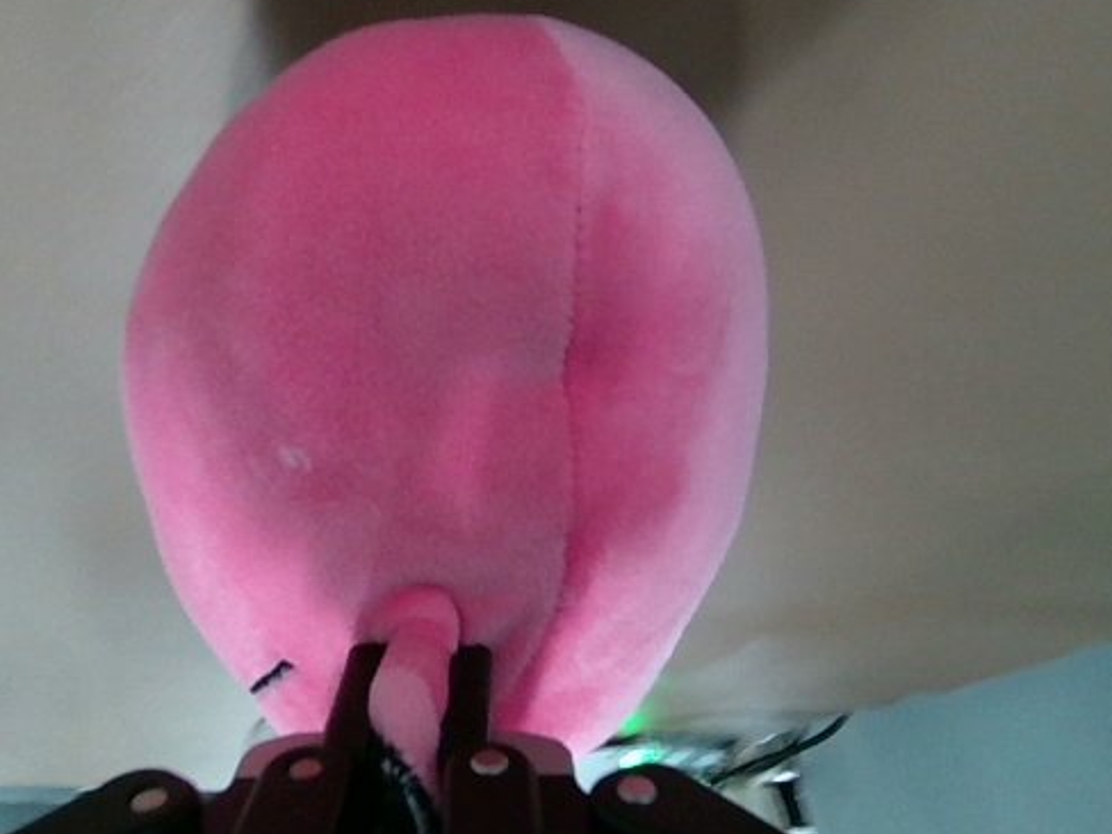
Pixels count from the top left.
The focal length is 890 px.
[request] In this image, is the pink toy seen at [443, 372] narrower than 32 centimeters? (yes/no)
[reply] Yes
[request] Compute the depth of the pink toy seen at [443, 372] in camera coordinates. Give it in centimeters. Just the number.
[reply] 17.1
